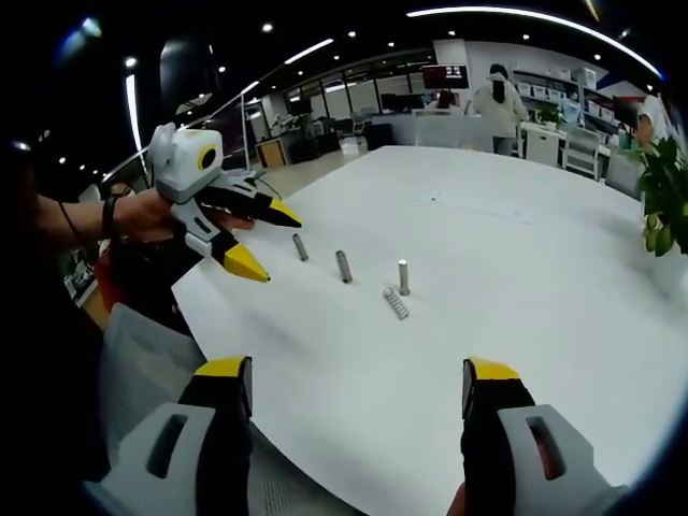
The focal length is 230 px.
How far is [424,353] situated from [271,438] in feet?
0.685

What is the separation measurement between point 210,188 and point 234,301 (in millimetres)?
242

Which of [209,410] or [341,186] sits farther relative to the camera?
[341,186]

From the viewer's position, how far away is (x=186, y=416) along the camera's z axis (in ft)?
0.158

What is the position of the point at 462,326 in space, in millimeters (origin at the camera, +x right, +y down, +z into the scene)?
(142, 82, 261)

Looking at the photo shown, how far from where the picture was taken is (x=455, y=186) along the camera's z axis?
0.581 meters

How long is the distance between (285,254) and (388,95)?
552.0 centimetres

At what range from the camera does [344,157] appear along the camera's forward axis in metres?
4.279

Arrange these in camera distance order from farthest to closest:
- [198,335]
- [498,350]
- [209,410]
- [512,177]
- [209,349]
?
[512,177], [198,335], [209,349], [498,350], [209,410]

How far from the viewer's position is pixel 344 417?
0.673ft

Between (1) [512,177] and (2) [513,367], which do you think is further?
(1) [512,177]

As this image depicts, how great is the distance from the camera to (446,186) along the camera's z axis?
0.589m

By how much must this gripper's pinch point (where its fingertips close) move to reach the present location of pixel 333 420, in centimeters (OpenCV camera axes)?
(-2.4, 10.9, 7.8)

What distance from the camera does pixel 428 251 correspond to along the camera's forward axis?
38.9cm

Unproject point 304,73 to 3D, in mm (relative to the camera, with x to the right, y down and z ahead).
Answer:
(-1258, -4971, 4354)

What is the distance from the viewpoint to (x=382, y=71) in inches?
161.59

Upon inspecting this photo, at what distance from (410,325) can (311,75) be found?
6.563 metres

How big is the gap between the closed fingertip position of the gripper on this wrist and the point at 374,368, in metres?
0.138

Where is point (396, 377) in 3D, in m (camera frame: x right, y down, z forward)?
(0.049, 0.130, 0.231)

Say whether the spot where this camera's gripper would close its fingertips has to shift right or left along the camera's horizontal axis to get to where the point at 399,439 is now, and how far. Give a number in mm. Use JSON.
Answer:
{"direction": "right", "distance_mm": 43}

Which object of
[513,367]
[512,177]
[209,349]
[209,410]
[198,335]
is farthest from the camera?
[512,177]

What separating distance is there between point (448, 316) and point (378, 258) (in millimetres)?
167

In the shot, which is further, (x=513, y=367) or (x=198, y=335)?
(x=198, y=335)

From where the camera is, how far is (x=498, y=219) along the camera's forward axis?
16.51 inches

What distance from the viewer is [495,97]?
1.475 meters

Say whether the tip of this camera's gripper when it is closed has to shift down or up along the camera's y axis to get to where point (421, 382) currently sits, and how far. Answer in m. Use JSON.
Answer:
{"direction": "down", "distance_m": 0.071}

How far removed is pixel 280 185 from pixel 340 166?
111.0cm
